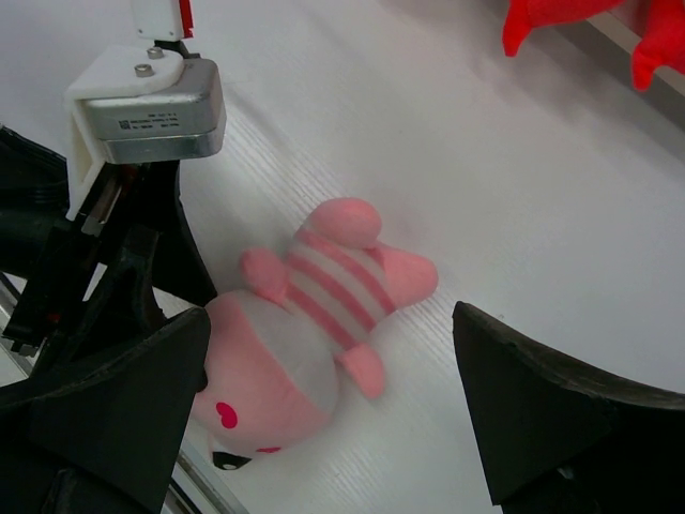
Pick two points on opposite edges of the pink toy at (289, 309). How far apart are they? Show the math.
True size ~ 10.5 cm
Opposite edges: (252, 249), (337, 386)
Size in pixels = sqrt((337 - 252)**2 + (386 - 249)**2) = 161 px
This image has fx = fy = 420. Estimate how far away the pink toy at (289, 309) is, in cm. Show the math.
Distance = focal length * true size / size in pixels = 420 * 10.5 / 161 = 27.4 cm
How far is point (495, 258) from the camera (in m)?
0.327
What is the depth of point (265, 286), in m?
0.262
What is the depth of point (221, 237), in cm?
33.1
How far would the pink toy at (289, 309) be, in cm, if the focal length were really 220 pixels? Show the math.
Distance = focal length * true size / size in pixels = 220 * 10.5 / 161 = 14.3 cm
